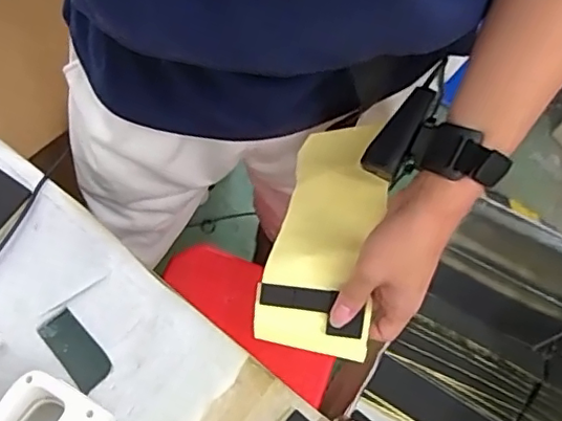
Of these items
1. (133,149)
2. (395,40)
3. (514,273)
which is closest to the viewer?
(395,40)

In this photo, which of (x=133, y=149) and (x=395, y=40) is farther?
(x=133, y=149)

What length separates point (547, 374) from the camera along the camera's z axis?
1367 millimetres

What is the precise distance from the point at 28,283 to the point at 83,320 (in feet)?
0.234

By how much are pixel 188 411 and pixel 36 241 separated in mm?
240

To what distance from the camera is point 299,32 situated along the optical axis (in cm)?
37.5

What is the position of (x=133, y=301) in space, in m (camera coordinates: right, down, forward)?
(-0.151, 0.092, 0.578)

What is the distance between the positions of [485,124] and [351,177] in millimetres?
131

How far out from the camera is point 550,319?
1.362 m

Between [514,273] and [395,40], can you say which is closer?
[395,40]

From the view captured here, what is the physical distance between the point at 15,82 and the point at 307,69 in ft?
1.348

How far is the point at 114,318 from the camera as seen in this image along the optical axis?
22.32 inches

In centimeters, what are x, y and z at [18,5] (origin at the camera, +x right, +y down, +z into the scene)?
(-29.9, -23.3, 65.8)

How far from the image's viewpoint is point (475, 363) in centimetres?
143.1

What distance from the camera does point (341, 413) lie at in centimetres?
88.5

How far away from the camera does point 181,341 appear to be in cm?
57.0

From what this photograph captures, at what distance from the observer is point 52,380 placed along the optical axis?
1.464ft

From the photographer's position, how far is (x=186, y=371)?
554mm

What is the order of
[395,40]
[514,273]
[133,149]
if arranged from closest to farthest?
[395,40], [133,149], [514,273]

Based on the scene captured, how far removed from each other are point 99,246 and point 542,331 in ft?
3.553

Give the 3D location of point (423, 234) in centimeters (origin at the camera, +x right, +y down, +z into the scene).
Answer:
(10.2, 2.1, 47.6)

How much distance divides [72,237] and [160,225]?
185 mm
